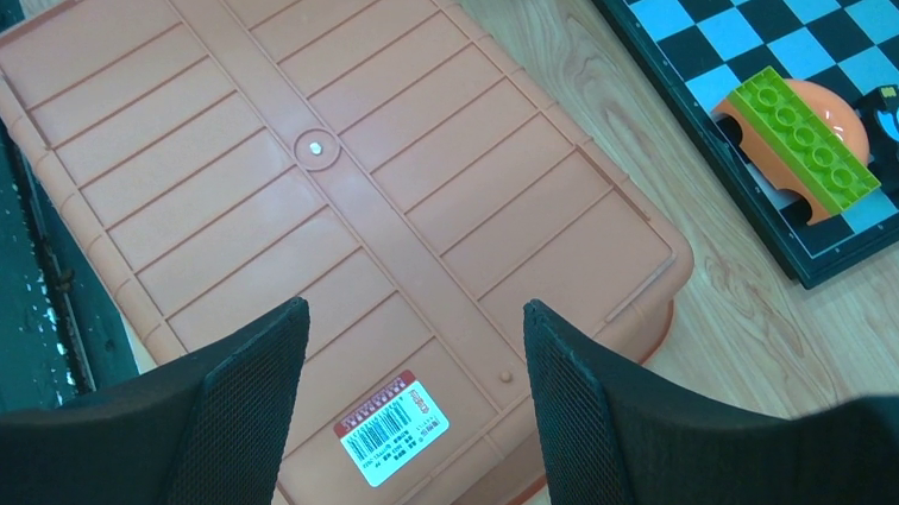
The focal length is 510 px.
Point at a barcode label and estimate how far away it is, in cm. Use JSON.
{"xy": [397, 429], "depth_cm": 20.7}
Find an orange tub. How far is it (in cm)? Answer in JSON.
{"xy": [329, 189], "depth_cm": 23.7}
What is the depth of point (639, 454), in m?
0.07
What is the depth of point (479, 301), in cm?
22.3
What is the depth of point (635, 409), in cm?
7.2
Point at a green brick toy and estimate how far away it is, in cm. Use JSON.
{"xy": [804, 140], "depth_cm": 31.4}
